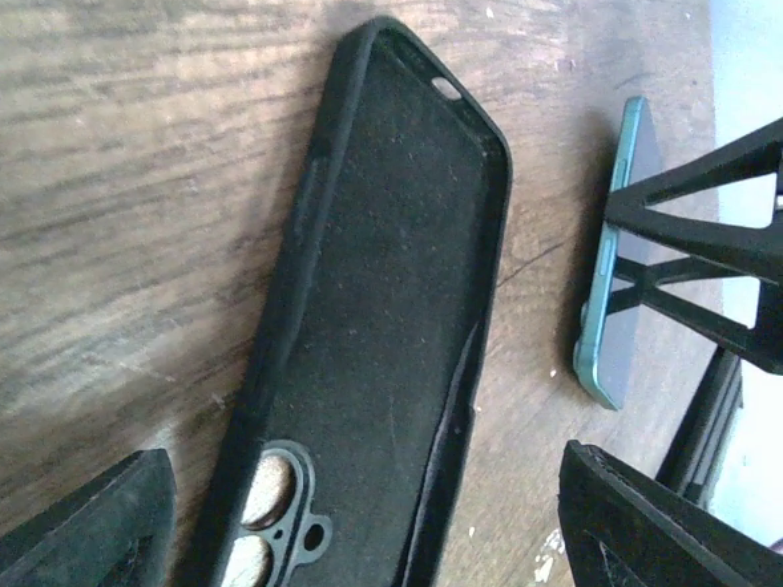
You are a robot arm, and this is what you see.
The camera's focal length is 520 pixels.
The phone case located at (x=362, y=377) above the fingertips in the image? yes
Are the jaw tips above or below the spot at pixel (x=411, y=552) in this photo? above
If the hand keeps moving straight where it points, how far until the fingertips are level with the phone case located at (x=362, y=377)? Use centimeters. 3.9
